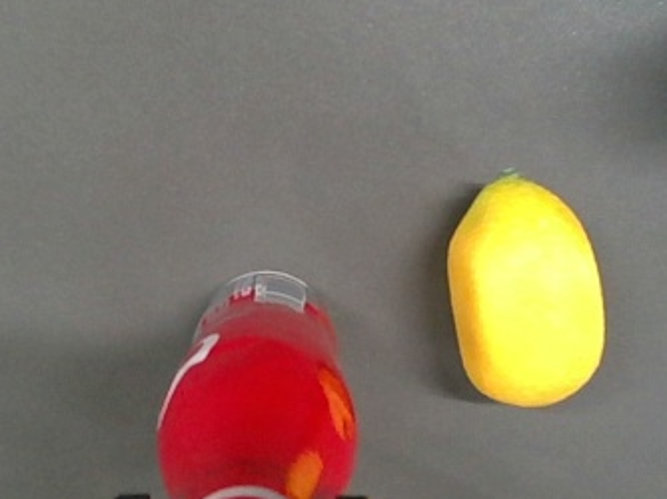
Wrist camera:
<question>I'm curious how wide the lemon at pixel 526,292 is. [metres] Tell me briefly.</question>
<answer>Around 0.051 m, I'd say.</answer>
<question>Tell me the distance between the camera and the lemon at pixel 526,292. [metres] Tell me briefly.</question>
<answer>Approximately 0.260 m.</answer>
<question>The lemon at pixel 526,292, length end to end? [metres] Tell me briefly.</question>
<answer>Looks like 0.086 m.</answer>
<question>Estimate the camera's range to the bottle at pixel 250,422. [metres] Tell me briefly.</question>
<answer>About 0.169 m.</answer>
